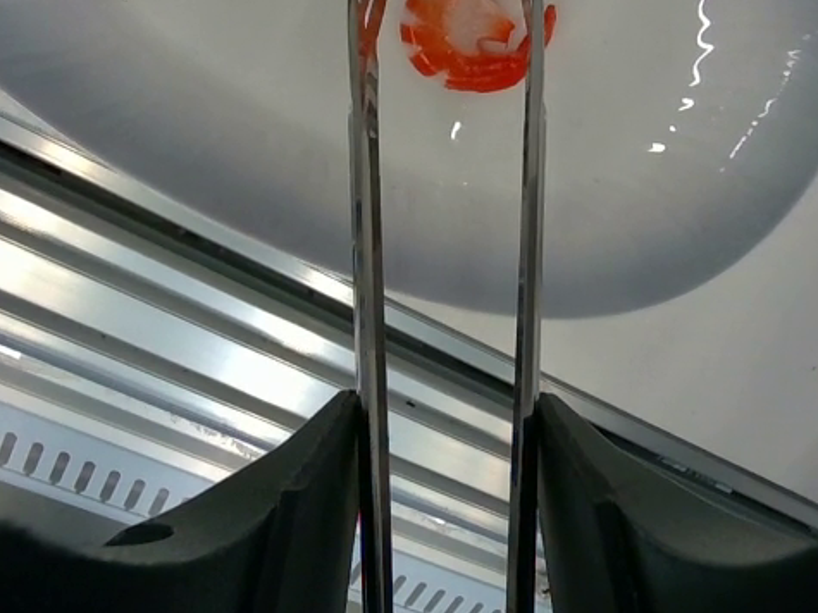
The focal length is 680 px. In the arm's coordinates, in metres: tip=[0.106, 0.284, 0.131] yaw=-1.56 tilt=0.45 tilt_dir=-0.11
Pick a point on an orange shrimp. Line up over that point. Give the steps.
Orange shrimp: pixel (457, 33)
Spot straight below the gripper: (433, 267)
Gap right in the image ≈ 0.010 m
Gap up in the image ≈ 0.075 m
Image right, in the arm's axes = (cos(yaw), sin(yaw)) = (cos(-1.56), sin(-1.56)) = (0.011, -1.000)
Image up, in the arm's axes = (-sin(yaw), cos(yaw)) = (1.000, 0.011)
Move = gap right × image right + gap up × image up = 0.010 × (0.011, -1.000) + 0.075 × (1.000, 0.011) = (0.075, -0.009) m
Goal = tip + move = (0.106, 0.284) + (0.075, -0.009) = (0.181, 0.275) m
Distance to move = √(0.075² + (-0.009)²) = 0.076 m
Lined up already (within 0.02 m)? 0.076 ≥ 0.02, so no
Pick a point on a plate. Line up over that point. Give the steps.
Plate: pixel (706, 54)
Spot straight below the gripper: (433, 267)
Gap right in the image ≈ 0.096 m
Gap up in the image ≈ 0.068 m
Image right, in the arm's axes = (cos(yaw), sin(yaw)) = (cos(-1.56), sin(-1.56)) = (0.011, -1.000)
Image up, in the arm's axes = (-sin(yaw), cos(yaw)) = (1.000, 0.011)
Move = gap right × image right + gap up × image up = 0.096 × (0.011, -1.000) + 0.068 × (1.000, 0.011) = (0.069, -0.095) m
Goal = tip + move = (0.106, 0.284) + (0.069, -0.095) = (0.175, 0.189) m
Distance to move = √(0.069² + (-0.095)²) = 0.117 m
Lined up already (within 0.02 m)? 0.117 ≥ 0.02, so no
